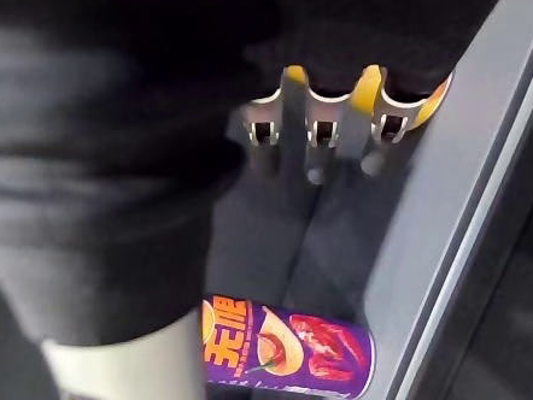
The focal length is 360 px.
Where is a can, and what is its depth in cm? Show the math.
Location: (259, 346)
Endpoints: (281, 390), (291, 311)
Span in pixels = √((291 − 281)² + (390 − 311)²) = 80 px
True span ≈ 5.7 cm
Depth = focal length × true span / span in pixels = 360 × 5.7 / 80 = 25.6 cm
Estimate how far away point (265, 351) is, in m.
0.253
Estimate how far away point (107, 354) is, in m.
0.070
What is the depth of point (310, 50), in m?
0.073
